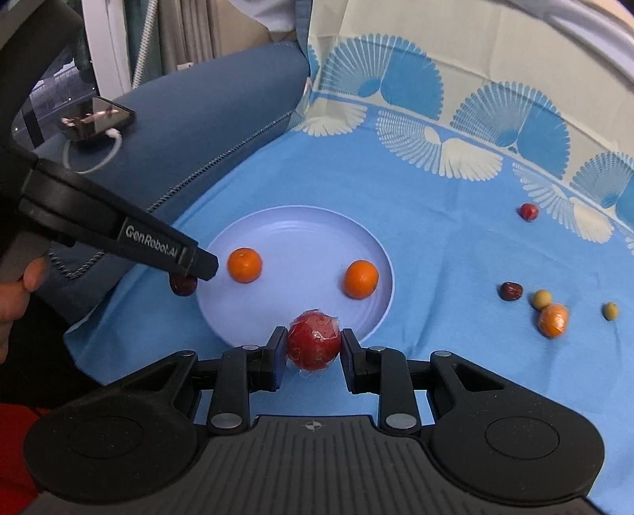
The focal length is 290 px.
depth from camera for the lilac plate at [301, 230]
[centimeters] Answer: approx. 35.0 centimeters
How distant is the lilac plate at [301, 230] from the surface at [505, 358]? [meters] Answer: approx. 0.271 meters
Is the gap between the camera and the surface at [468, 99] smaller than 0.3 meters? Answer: no
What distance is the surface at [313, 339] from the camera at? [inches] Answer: approx. 5.0 inches
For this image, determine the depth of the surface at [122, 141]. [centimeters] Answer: approx. 25.6 centimeters
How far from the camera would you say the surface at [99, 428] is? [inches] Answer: approx. 1.8 inches
